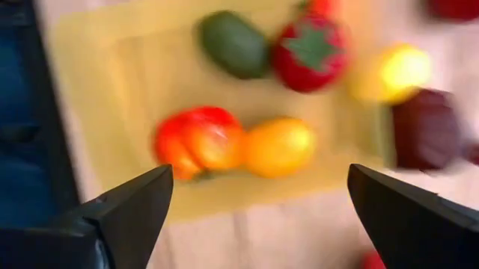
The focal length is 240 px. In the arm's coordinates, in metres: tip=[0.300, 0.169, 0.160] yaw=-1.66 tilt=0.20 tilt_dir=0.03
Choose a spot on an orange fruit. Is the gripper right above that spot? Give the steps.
Orange fruit: at (281, 146)
Spot straight below the gripper: (253, 133)
Error right in the image ≈ 0.025 m
Error up in the image ≈ -0.009 m
Image right, in the arm's axes = (cos(yaw), sin(yaw)) = (cos(-1.66), sin(-1.66)) = (-0.089, -0.996)
Image up, in the arm's axes = (-sin(yaw), cos(yaw)) = (0.996, -0.089)
Move = error right × image right + error up × image up = 0.025 × (-0.089, -0.996) + (-0.009) × (0.996, -0.089) = (-0.011, -0.024) m
New position = tip + move = (0.300, 0.169) + (-0.011, -0.024) = (0.289, 0.145) m
Length of the move = √((-0.011)² + (-0.024)²) = 0.026 m
Lined up (within 0.02 m)? 0.026 ≥ 0.02, so no
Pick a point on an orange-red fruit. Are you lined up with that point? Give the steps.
Orange-red fruit: at (196, 142)
Spot straight below the gripper: (253, 133)
Error right in the image ≈ -0.048 m
Error up in the image ≈ -0.002 m
Image right, in the arm's axes = (cos(yaw), sin(yaw)) = (cos(-1.66), sin(-1.66)) = (-0.089, -0.996)
Image up, in the arm's axes = (-sin(yaw), cos(yaw)) = (0.996, -0.089)
Move = error right × image right + error up × image up = -0.048 × (-0.089, -0.996) + (-0.002) × (0.996, -0.089) = (0.002, 0.048) m
New position = tip + move = (0.300, 0.169) + (0.002, 0.048) = (0.302, 0.217) m
Length of the move = √(0.002² + 0.048²) = 0.048 m
Lined up (within 0.02 m)? 0.048 ≥ 0.02, so no
